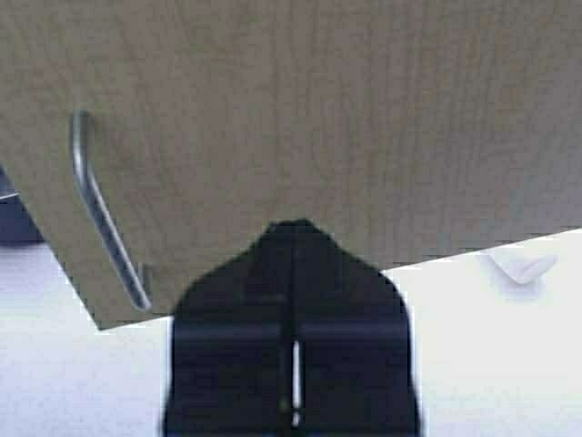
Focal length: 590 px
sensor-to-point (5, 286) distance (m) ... 0.695
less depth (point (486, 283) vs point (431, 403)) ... point (431, 403)
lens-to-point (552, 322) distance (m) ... 0.652
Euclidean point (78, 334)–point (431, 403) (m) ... 0.391
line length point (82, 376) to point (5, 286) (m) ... 0.167
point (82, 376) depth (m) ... 0.620
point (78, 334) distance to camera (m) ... 0.652
